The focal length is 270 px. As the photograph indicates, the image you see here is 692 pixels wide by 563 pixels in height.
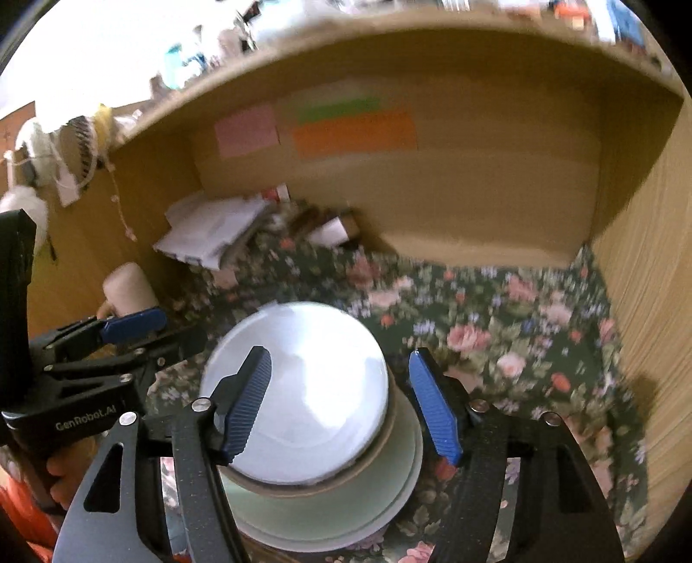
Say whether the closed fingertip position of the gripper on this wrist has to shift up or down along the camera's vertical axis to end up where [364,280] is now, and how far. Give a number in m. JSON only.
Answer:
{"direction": "up", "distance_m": 0.047}

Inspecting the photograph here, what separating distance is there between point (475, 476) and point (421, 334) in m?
0.292

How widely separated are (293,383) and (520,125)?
0.446 metres

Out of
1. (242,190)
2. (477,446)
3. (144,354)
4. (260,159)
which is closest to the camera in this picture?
(477,446)

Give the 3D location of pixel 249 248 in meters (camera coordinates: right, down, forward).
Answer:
(-0.139, -0.061, 0.401)

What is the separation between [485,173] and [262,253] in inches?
14.55

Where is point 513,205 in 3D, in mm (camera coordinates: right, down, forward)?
(280, -131, 348)

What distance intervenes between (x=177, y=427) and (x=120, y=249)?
465mm

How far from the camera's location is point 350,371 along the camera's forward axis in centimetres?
20.7

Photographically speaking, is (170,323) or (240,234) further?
(170,323)

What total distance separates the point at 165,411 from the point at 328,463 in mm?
255

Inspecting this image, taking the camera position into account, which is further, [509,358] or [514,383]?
[509,358]

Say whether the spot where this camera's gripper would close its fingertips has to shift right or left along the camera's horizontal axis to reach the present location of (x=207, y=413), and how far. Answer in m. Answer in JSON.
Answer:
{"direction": "left", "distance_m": 0.042}

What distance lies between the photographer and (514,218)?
358 millimetres

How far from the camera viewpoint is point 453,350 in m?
0.297

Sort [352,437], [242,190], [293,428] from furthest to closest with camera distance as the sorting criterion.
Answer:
1. [242,190]
2. [293,428]
3. [352,437]

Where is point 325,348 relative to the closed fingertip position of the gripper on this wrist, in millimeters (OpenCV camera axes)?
(-12, 15, 94)

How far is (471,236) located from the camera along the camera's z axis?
16.04 inches

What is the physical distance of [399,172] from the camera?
39.1 centimetres

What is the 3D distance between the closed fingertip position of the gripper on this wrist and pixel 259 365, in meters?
0.043

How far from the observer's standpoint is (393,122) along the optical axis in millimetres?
344

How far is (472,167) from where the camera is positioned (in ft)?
1.122

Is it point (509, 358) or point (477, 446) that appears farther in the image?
point (509, 358)

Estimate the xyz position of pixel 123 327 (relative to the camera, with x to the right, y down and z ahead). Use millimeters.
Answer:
(-160, 29, 149)

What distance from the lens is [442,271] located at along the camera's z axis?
43.9 centimetres

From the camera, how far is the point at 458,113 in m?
0.300

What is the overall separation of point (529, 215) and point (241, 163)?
53.8cm
